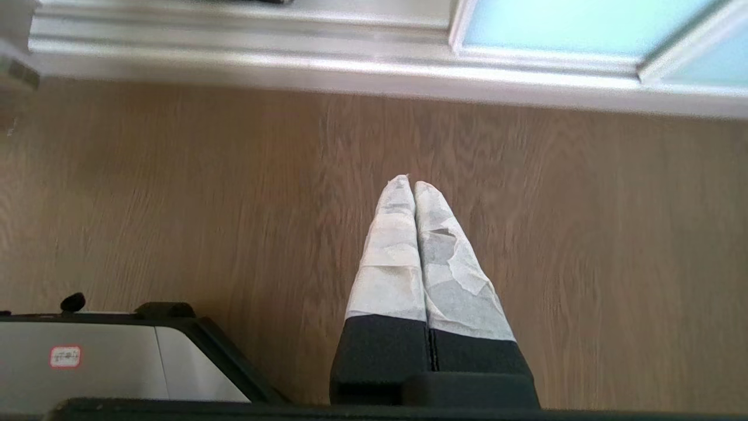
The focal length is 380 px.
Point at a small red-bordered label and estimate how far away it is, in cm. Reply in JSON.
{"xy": [63, 354], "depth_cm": 39.3}
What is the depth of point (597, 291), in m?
0.654
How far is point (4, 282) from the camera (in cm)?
65.4
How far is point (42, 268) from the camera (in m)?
0.657
